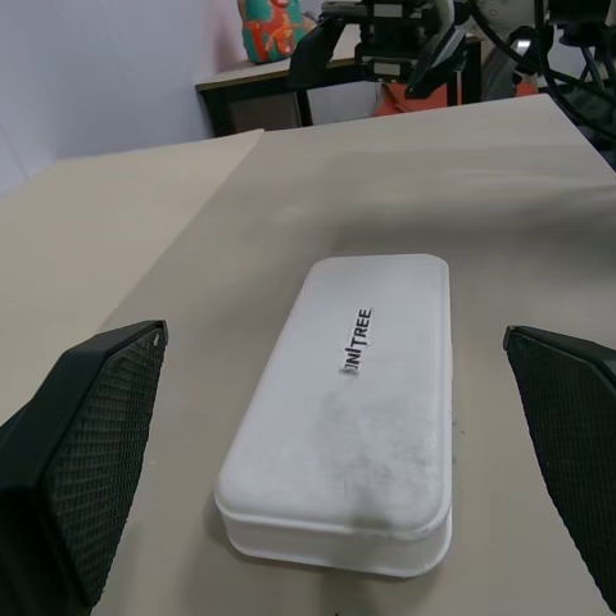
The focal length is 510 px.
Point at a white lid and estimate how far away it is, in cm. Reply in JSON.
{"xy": [342, 449], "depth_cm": 19.2}
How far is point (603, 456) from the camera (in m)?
0.071
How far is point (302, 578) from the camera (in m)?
0.181
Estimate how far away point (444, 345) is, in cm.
24.0
